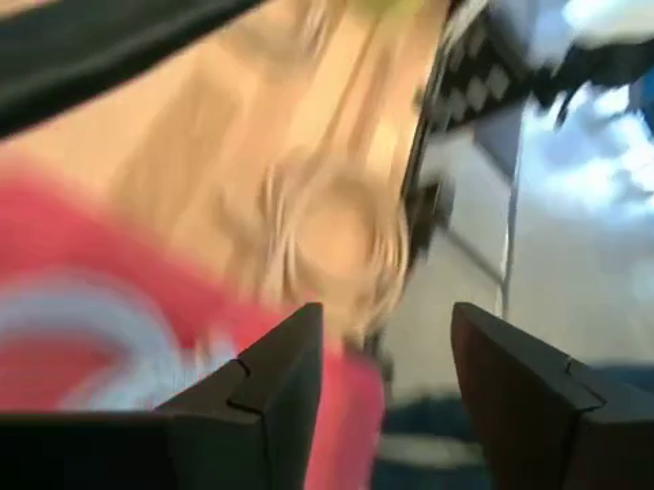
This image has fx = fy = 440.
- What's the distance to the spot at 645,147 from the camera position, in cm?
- 441.1 cm.
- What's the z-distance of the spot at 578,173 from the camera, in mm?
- 3463 mm.
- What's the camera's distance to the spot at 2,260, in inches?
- 9.5 in.
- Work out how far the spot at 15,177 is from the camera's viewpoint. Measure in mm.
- 256 mm.
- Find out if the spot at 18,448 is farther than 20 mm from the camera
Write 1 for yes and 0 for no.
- 1
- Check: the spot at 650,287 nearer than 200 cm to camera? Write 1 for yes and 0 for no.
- 0
